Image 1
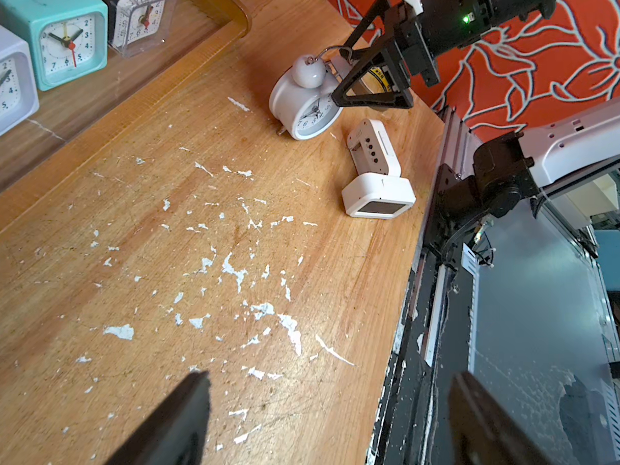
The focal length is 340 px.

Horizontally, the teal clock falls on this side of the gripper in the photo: left
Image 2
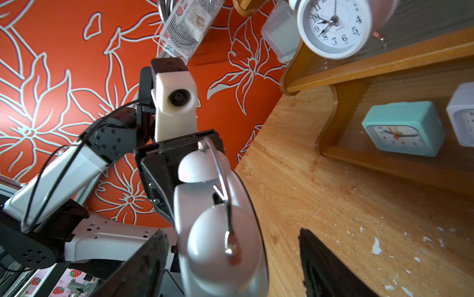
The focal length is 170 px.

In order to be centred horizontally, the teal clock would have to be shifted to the left.
